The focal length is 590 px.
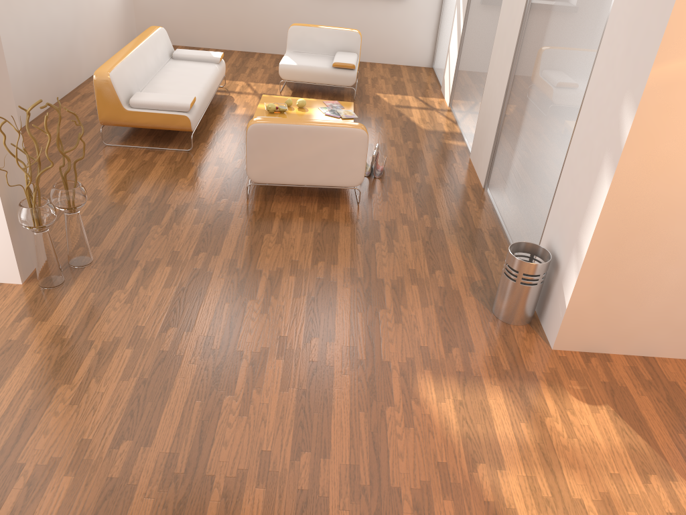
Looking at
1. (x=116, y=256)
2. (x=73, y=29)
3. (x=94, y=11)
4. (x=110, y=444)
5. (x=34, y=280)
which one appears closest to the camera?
(x=110, y=444)

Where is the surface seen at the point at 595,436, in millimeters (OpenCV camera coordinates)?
(1238, 877, 2909)

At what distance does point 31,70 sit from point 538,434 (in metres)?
5.48

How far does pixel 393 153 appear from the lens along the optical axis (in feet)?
18.9

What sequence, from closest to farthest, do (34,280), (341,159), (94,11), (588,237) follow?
(588,237), (34,280), (341,159), (94,11)

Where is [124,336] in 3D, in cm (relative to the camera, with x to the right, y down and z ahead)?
(-119, 43, 324)

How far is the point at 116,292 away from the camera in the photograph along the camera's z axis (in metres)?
3.57

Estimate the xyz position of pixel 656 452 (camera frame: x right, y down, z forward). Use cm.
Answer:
(151, 94, 286)

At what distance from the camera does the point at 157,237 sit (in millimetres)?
4132

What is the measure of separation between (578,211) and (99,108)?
160 inches

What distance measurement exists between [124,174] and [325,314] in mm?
2406

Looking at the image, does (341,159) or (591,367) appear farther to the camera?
(341,159)

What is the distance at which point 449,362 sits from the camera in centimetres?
328

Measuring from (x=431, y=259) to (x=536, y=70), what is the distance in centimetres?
151

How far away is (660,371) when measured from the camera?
11.0ft

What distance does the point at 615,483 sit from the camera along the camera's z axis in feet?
8.80

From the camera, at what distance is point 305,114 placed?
6073 mm

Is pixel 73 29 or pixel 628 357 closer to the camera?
pixel 628 357

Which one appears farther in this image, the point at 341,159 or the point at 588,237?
the point at 341,159

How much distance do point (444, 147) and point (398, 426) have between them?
3773mm

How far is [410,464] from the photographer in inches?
106

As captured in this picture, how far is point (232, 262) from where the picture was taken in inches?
155

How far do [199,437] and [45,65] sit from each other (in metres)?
4.81
